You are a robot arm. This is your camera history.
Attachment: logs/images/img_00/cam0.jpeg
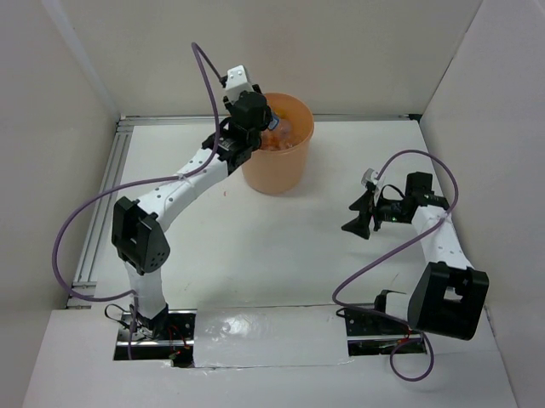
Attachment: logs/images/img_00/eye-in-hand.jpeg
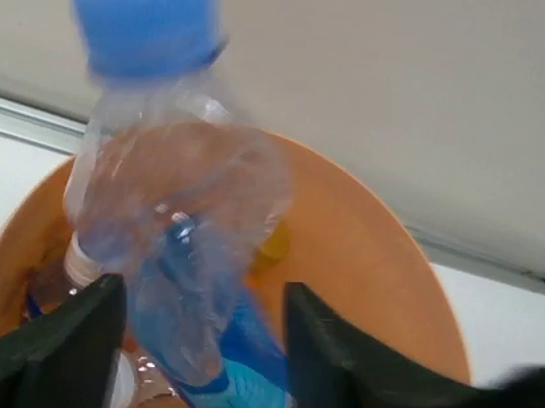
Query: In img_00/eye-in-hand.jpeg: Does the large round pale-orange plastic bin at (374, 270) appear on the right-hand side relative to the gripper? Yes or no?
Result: yes
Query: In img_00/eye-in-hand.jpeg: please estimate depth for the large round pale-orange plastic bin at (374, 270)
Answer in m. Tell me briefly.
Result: The depth is 0.306 m.
